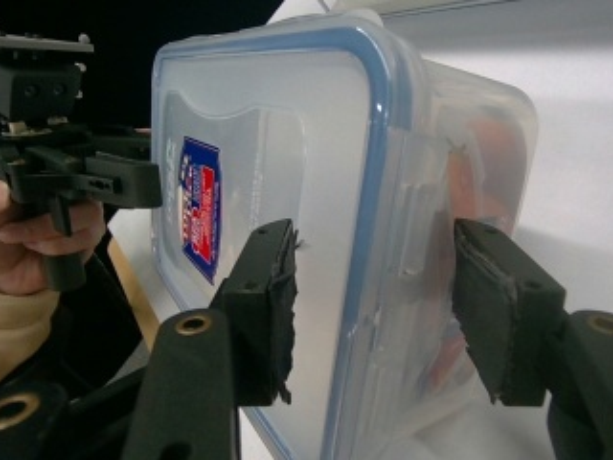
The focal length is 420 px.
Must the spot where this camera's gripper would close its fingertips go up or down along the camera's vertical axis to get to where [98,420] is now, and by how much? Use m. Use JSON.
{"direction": "down", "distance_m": 0.022}

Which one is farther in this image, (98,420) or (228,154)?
(228,154)

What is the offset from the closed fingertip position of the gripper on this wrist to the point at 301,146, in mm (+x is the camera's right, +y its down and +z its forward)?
(-19, -29, 2)

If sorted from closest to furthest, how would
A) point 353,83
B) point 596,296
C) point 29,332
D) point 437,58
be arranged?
1. point 353,83
2. point 596,296
3. point 437,58
4. point 29,332

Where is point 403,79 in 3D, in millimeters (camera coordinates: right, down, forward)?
(19, -29, 78)

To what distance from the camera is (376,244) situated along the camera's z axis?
0.08 meters

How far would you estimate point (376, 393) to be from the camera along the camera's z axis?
0.10 m

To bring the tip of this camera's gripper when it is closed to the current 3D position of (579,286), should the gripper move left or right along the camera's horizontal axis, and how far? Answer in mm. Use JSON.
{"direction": "right", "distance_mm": 83}

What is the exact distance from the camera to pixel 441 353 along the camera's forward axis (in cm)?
11.7

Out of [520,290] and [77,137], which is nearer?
[520,290]

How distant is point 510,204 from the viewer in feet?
0.43

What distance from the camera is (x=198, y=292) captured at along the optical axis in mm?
231

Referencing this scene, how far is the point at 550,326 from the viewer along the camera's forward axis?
0.224ft

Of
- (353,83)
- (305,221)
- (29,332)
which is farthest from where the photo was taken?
(29,332)

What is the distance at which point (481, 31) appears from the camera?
248mm

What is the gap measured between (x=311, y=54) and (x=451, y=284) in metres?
0.07

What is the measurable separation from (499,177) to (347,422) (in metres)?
0.08

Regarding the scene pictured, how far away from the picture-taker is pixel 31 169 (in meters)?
0.23

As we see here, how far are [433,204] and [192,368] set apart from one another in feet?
0.20

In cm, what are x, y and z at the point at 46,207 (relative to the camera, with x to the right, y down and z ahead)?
(-16.0, -1.4, 27.0)

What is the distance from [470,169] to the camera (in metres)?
0.10

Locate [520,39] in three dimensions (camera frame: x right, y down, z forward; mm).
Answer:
(120, -107, 223)

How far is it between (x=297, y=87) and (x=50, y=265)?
0.853ft

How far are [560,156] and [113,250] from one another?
1.482 ft

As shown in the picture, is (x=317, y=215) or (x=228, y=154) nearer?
(x=317, y=215)

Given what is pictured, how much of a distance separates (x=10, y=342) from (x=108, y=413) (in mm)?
349

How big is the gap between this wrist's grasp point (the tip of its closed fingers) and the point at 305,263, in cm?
1.8
